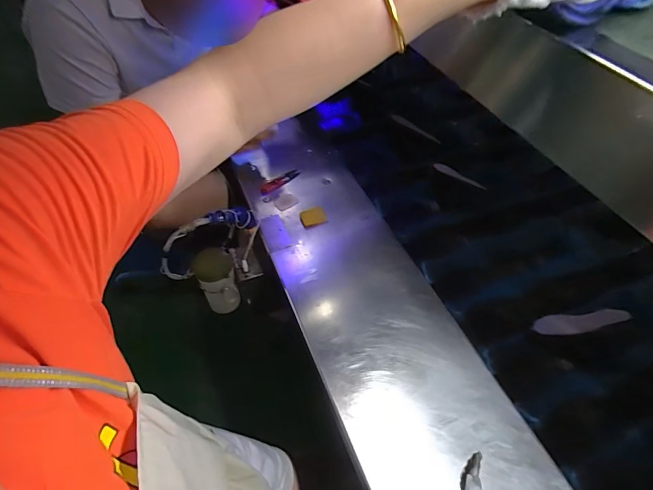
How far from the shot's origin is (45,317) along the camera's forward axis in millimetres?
181

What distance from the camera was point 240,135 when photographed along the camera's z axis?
1.003ft

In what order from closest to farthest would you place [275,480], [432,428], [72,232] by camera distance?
[72,232] < [432,428] < [275,480]

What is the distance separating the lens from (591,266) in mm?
791

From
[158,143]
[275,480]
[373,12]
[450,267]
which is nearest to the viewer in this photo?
[158,143]

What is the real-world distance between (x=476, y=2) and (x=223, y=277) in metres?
0.591

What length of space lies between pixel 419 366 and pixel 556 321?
25.3 cm

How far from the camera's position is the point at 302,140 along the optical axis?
3.011 feet

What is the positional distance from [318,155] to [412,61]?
1.395ft

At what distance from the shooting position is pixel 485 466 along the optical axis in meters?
0.510

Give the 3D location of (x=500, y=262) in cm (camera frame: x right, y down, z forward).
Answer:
(35.1, 3.4, 79.5)

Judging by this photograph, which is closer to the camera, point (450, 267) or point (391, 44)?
point (391, 44)

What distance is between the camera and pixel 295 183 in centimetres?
84.9

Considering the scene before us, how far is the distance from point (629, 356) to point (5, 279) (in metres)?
0.844

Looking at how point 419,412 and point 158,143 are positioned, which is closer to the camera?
point 158,143

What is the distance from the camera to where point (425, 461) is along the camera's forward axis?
1.680ft

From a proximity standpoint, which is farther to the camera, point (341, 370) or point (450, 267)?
point (450, 267)

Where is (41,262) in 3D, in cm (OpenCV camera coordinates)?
(-13.4, 0.8, 17.7)

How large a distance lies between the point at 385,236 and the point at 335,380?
331 mm

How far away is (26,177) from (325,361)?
1.593 ft

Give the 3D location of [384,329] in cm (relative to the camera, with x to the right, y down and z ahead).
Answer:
(9.4, 13.6, 62.9)

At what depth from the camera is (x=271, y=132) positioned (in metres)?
0.789

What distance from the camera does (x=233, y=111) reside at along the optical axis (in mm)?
290
